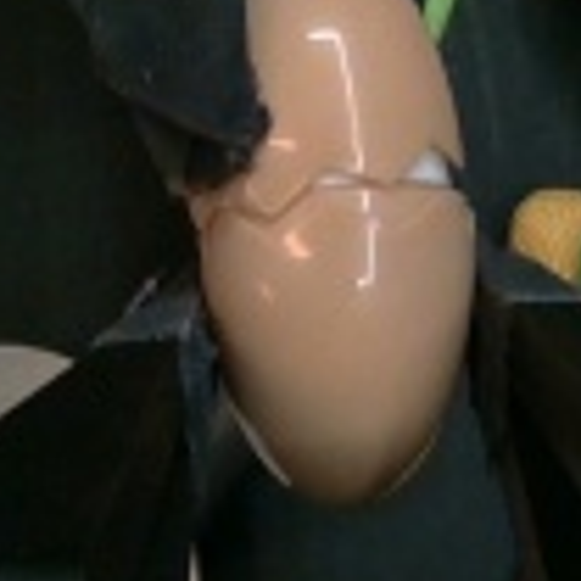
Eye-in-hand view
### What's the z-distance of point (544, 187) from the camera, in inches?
Point (544, 187) sits about 12 in away.

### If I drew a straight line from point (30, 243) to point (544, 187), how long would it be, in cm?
About 18 cm, straight-line.

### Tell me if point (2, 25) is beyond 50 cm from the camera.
Nope.

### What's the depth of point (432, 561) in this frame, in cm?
It's 29 cm away.

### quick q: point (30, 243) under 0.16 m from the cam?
Nope.

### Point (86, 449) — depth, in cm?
Around 9 cm.

